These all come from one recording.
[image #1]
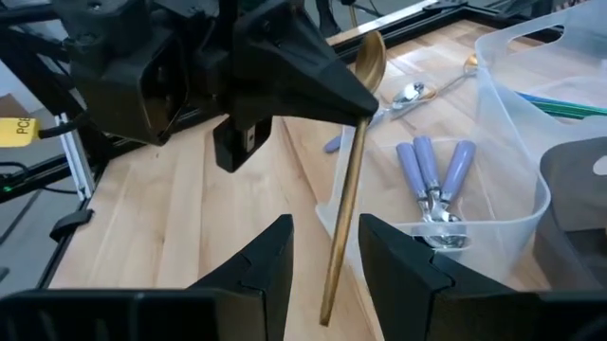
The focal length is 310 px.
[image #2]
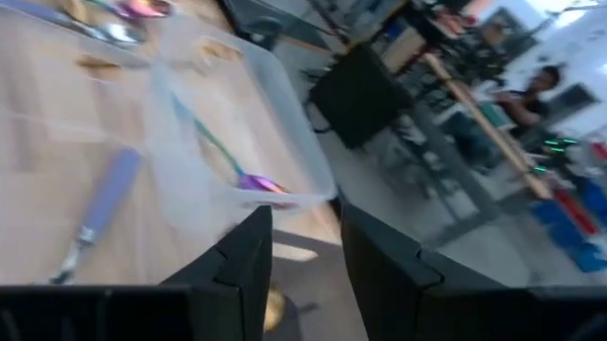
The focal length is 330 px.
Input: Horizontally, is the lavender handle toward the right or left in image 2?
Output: left
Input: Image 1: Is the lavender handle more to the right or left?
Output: right
